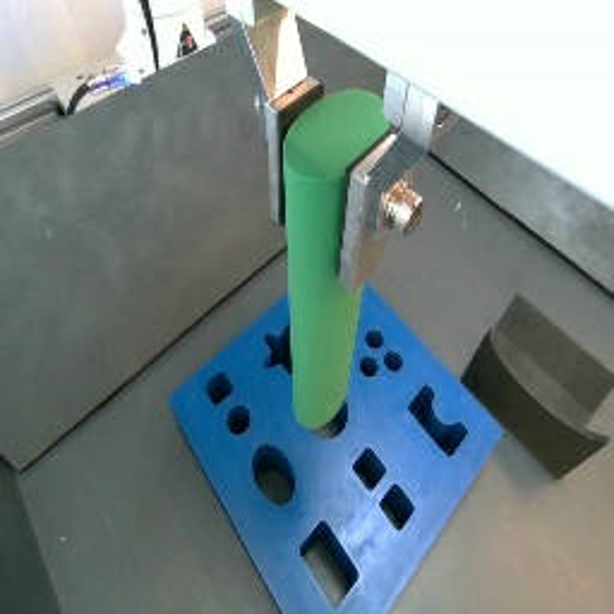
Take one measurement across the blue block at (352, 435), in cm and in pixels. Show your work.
True span ~ 22.8 cm
Endpoints: (241, 537), (436, 360)
Span in the image = sqrt((436 - 241)**2 + (537 - 360)**2) = 263 px
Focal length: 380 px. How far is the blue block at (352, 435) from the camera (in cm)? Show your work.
Distance = focal length * true span / span in the image = 380 * 22.8 / 263 = 32.9 cm
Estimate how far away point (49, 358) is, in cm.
37.4
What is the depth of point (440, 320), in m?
0.471
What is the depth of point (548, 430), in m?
0.364
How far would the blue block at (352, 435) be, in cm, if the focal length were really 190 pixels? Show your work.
Distance = focal length * true span / span in the image = 190 * 22.8 / 263 = 16.5 cm
